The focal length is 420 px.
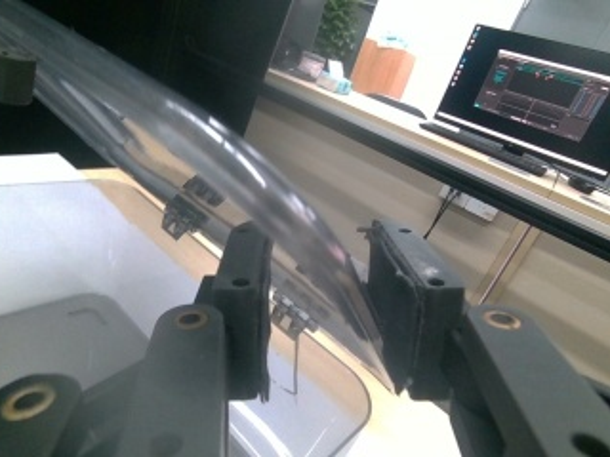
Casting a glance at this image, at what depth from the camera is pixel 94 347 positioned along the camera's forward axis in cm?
27.2

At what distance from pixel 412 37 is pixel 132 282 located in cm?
390.8

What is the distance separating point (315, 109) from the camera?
110.0 cm

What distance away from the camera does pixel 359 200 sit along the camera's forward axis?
147.9 centimetres

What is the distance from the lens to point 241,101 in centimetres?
124.6

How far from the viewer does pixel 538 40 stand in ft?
4.604

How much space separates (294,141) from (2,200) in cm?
138.6

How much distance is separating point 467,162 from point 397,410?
3.389ft

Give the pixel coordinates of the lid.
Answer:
(195, 151)

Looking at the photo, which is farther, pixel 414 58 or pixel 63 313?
pixel 414 58

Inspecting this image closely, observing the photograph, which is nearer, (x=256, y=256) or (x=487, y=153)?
(x=256, y=256)

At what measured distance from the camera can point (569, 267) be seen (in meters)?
1.177

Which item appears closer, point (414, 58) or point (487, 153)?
point (487, 153)

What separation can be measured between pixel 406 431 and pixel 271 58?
3.514ft

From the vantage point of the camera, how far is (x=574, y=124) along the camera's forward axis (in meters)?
1.386

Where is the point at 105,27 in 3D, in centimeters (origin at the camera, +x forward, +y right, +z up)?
(113.4, -56.3, 56.9)

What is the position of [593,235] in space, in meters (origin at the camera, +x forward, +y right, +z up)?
(0.816, 0.551, -0.013)

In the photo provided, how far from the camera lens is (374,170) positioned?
142.3 cm

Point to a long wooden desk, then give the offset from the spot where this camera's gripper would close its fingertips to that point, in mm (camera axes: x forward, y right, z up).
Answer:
(490, 179), offset (844, 416, 116)
